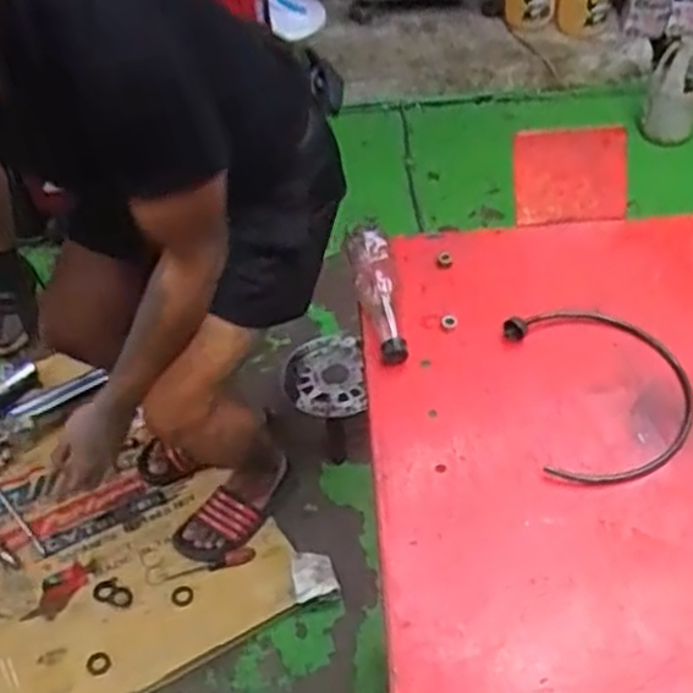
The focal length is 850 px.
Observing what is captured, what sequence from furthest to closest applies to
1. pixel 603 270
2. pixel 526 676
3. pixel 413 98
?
pixel 413 98 > pixel 603 270 > pixel 526 676

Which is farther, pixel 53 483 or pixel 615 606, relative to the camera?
pixel 53 483

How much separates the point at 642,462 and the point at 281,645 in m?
0.823

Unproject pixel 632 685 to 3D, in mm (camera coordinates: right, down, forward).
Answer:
(251, 297, 716)

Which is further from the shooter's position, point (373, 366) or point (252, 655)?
point (252, 655)

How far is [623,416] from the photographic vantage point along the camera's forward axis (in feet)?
2.987

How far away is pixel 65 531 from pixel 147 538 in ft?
0.522

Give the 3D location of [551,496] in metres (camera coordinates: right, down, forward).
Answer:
(0.210, 0.154, 0.851)

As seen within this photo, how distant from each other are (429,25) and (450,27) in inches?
2.38

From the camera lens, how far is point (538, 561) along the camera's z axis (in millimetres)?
798

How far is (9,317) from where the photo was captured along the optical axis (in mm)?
1990

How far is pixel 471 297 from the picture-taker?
40.89 inches

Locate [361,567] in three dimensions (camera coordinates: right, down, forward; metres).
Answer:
(0.027, 0.407, 1.548)

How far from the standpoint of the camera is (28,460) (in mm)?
1683

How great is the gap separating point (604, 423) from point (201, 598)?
87.5cm

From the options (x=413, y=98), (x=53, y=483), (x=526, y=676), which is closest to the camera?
(x=526, y=676)

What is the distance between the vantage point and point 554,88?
2.405 meters

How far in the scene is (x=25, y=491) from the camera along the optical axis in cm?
166.0

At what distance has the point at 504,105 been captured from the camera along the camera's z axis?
94.61 inches

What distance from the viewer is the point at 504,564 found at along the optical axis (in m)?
0.799

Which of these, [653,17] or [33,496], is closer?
[33,496]

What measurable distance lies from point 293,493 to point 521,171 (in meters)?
0.814

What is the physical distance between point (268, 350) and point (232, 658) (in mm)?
686
